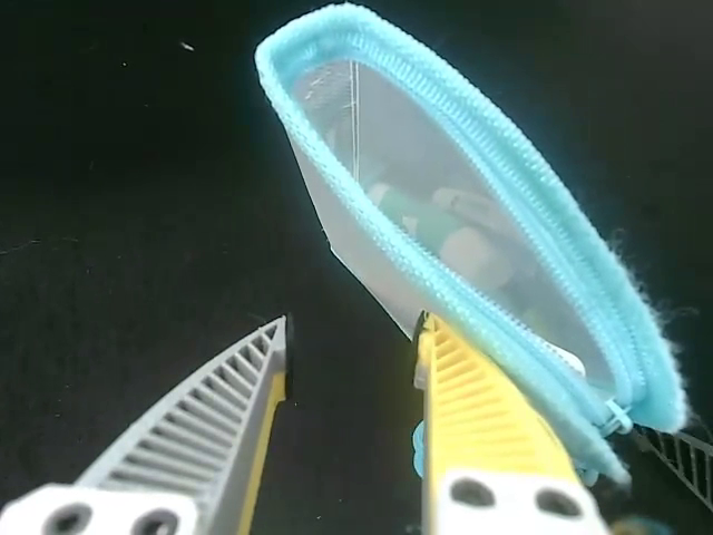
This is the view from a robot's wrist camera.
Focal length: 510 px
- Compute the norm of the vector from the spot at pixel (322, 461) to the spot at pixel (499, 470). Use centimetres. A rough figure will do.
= 22
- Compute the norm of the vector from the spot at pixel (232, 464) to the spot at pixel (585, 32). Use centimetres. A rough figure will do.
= 44
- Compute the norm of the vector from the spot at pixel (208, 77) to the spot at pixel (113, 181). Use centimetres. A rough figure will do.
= 10
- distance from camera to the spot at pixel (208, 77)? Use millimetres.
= 365
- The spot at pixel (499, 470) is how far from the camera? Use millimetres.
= 81
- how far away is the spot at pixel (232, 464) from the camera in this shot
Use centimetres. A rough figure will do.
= 8
